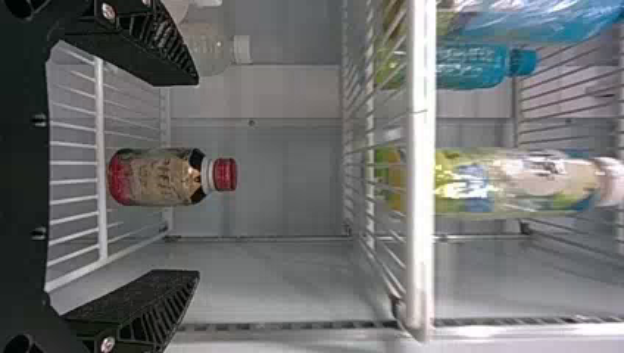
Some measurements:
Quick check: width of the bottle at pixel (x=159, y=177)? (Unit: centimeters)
6.1
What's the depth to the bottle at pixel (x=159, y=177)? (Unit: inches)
13.1
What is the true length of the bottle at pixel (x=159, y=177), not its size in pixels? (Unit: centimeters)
13.2
